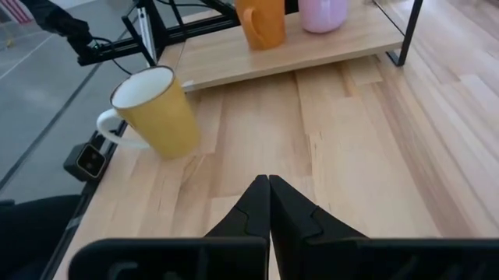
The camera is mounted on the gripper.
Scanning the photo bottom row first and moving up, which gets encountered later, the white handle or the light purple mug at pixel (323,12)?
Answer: The light purple mug
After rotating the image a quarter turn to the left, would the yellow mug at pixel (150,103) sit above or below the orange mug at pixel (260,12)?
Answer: Below
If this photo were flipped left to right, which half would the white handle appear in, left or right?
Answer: Right
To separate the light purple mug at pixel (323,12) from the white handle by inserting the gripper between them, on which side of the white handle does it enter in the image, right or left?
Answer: Right
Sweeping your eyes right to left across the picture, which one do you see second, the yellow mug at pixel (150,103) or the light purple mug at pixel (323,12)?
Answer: The yellow mug
